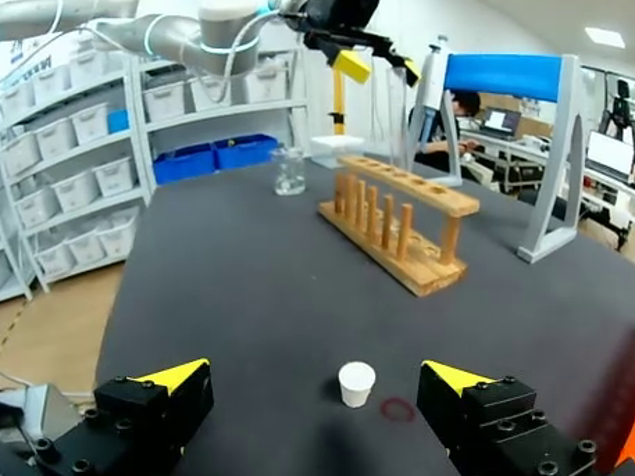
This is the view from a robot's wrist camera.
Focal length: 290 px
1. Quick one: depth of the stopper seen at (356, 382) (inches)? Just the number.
6.0
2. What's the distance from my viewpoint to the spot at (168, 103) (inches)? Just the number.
62.4
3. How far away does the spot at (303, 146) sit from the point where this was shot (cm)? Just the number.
235.7
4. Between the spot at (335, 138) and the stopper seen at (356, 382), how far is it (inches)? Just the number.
28.3
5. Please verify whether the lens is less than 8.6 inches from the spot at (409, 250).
No
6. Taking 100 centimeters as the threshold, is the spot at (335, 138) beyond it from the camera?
No
